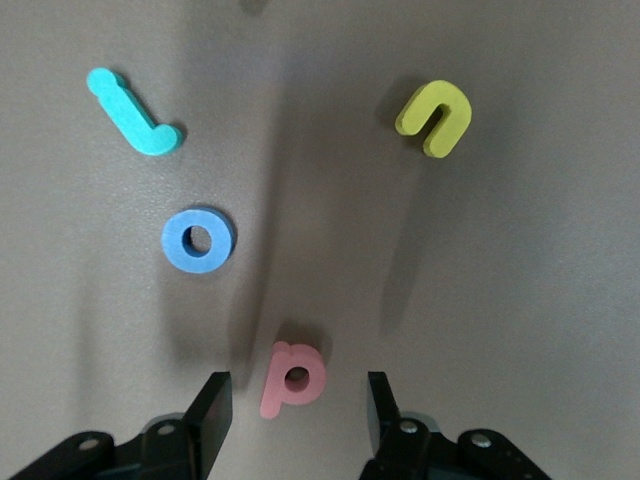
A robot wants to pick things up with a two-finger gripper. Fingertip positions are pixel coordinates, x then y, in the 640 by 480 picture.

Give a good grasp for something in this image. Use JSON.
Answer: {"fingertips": [[101, 155], [170, 78]]}

